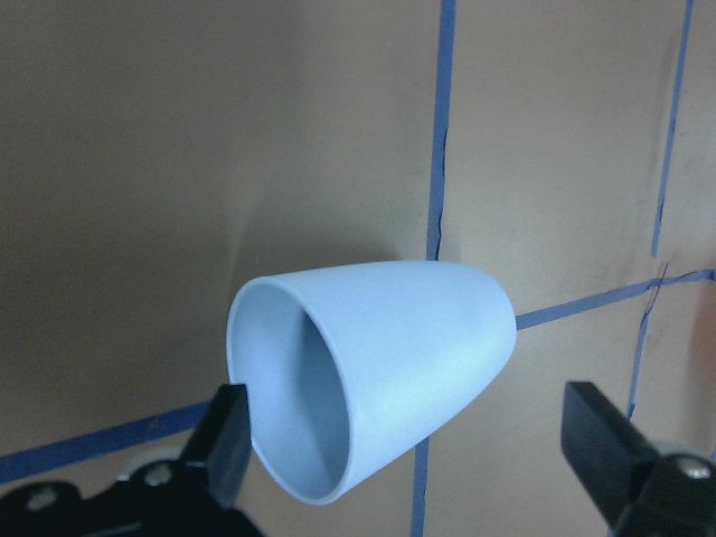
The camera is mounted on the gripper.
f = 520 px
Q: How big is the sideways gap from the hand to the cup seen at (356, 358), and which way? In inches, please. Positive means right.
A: -0.6
